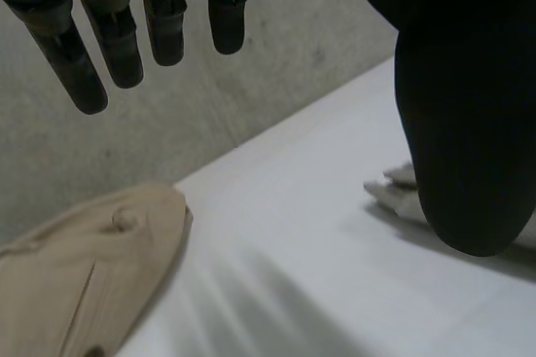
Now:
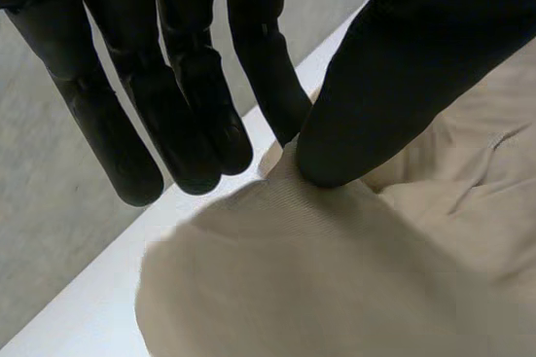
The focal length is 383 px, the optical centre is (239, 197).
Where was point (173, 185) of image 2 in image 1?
[195, 173]
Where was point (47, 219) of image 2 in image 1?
[76, 177]
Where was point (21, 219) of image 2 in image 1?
[54, 172]
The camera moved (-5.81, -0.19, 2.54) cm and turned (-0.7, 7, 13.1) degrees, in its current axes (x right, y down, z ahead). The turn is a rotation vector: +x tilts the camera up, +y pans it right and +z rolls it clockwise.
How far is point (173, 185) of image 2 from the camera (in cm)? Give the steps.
In image 1: (195, 173)
Lens distortion: small
Without the rotation = (195, 173) rotated by (0.7, -7, -13.1) degrees = (142, 184)
Disparity in x = 142 - 173 = -31 px
Pixels from centre = 142 - 239 = -97 px
Depth = (focal length · move right - pixels from centre · move ahead) / disparity = (383 · (-5.81) - (-97) · 2.54) / (-31) = (-2225.23 - (-246.38)) / (-31) = -1978.85 / (-31) = 63.8 cm
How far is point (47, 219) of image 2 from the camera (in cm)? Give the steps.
In image 1: (76, 177)
Lens distortion: small
Without the rotation = (76, 177) rotated by (0.7, -7, -13.1) degrees = (17, 216)
Disparity in x = 17 - 47 = -30 px
Pixels from centre = 17 - 239 = -222 px
Depth = (focal length · move right - pixels from centre · move ahead) / disparity = (383 · (-5.81) - (-222) · 2.54) / (-30) = (-2225.23 - (-563.88)) / (-30) = -1661.35 / (-30) = 55.4 cm
